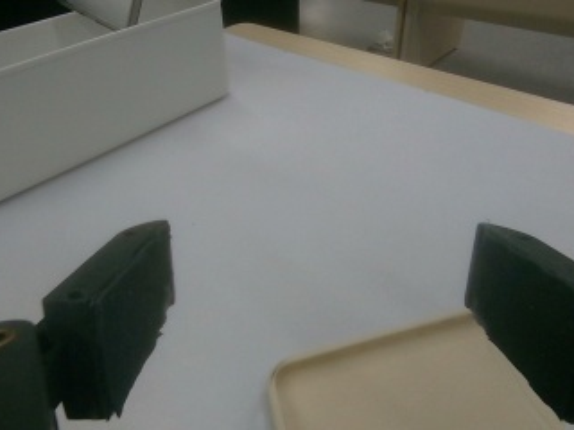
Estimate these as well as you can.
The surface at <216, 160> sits 33.1 centimetres from the camera.
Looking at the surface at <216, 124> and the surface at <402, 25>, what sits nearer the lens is the surface at <216, 124>.
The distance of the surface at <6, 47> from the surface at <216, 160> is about 22.4 centimetres.
